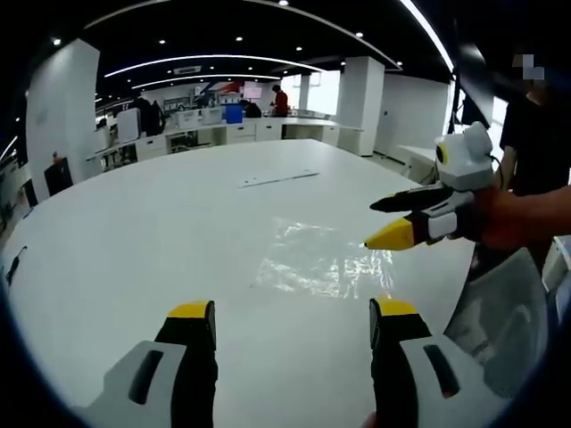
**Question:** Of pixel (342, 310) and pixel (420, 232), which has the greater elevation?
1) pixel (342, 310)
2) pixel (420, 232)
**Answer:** 2) pixel (420, 232)

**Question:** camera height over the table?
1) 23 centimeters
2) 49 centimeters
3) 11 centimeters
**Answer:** 1) 23 centimeters

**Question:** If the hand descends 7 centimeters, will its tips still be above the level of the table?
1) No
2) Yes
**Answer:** 2) Yes

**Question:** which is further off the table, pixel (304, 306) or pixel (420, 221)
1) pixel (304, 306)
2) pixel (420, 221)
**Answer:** 2) pixel (420, 221)

